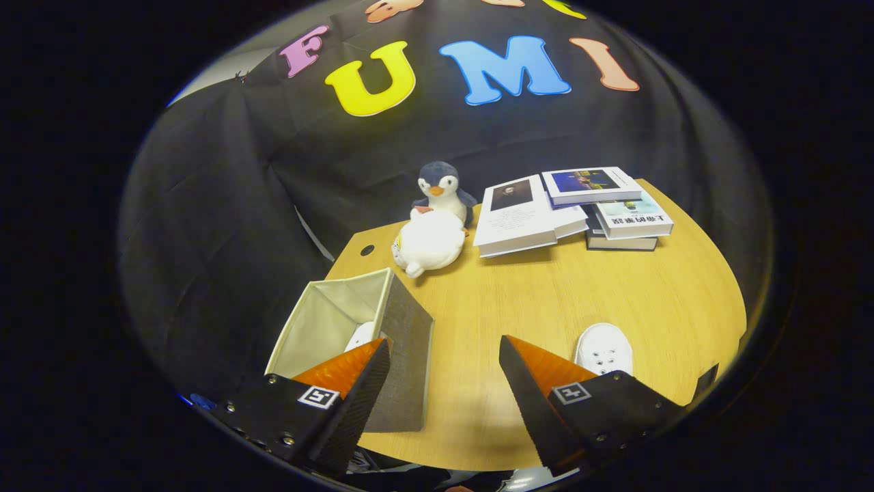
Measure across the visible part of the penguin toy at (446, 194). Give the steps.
Real size ≈ 15.1 cm
Endpoints: (420, 188), (476, 201)
Size in pixels = √((476 - 420)² + (201 - 188)²) = 57 px
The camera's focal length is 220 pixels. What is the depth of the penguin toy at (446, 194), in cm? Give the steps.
Depth = focal length × real size / size in pixels = 220 × 15.1 / 57 = 58.3 cm
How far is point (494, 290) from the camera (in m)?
0.421
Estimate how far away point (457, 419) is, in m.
0.244
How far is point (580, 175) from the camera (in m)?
0.483
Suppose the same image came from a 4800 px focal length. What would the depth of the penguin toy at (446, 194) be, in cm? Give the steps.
Depth = focal length × real size / size in pixels = 4800 × 15.1 / 57 = 1271.6 cm
